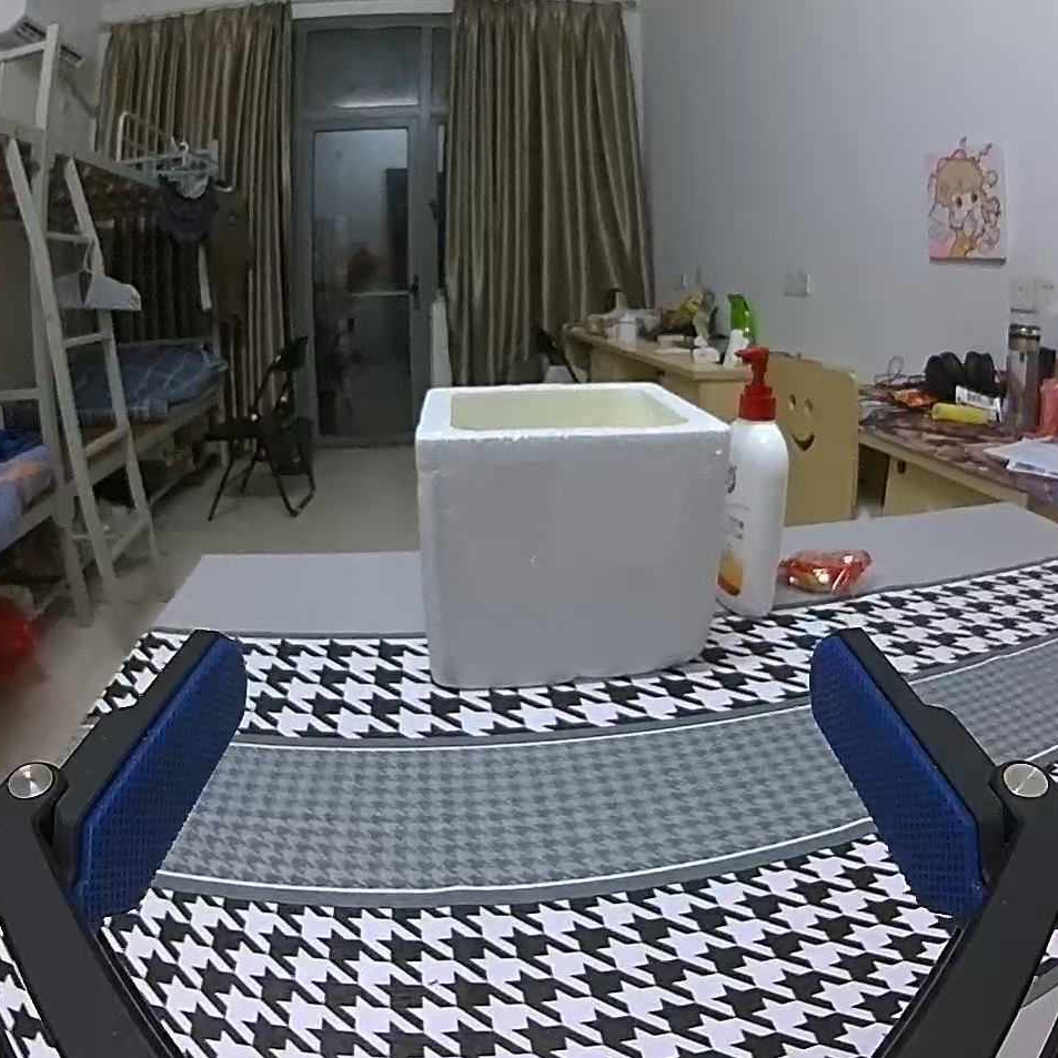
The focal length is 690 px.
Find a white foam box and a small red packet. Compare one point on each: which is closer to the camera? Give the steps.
White foam box: pixel (573, 505), depth ≈ 37.3 cm
Small red packet: pixel (819, 575), depth ≈ 50.9 cm
Comparison: 37.3 < 50.9
Closer: white foam box
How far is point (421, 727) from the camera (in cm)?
35.7
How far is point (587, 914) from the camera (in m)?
0.225
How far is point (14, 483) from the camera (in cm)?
137.8
